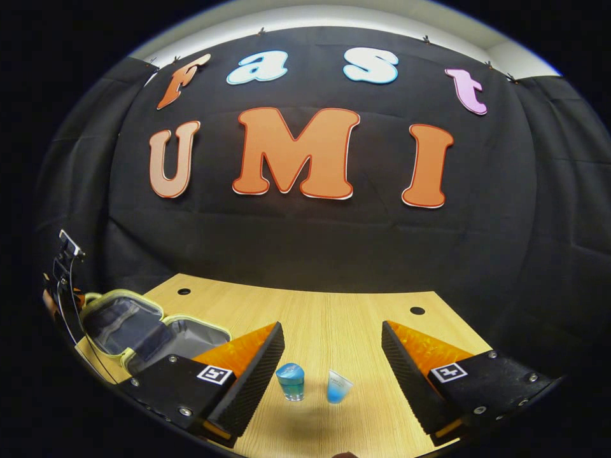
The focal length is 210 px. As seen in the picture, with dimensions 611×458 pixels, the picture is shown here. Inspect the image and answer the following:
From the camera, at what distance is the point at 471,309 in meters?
0.621

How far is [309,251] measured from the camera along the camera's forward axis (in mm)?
627

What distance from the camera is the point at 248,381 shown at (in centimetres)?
6.9

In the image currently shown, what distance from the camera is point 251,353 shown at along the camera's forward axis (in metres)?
0.097

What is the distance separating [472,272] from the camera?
22.77 inches

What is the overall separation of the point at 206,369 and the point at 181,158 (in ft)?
2.363

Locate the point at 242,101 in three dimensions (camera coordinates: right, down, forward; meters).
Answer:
(-0.215, -0.459, 0.508)

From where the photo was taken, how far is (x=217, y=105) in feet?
1.696

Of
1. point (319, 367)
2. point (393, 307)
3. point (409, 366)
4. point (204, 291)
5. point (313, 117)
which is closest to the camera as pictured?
point (409, 366)

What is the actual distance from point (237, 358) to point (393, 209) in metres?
0.571

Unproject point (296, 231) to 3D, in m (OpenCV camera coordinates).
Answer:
(-0.026, 0.007, 0.607)

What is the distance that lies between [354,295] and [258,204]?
1.538 feet

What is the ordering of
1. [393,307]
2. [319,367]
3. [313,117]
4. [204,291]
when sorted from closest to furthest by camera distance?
[319,367] → [313,117] → [393,307] → [204,291]

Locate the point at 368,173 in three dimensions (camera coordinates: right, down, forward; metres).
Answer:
(0.170, -0.175, 0.528)

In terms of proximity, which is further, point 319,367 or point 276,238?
point 276,238

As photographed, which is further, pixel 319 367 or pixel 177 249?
pixel 177 249

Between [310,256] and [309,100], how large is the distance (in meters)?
0.547

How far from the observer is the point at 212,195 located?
0.597m

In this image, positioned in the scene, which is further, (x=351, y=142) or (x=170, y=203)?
(x=170, y=203)

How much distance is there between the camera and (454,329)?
1.344 ft

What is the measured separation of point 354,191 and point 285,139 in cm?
25.8

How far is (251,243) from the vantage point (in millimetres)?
639

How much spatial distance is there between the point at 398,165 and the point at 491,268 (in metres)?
0.632
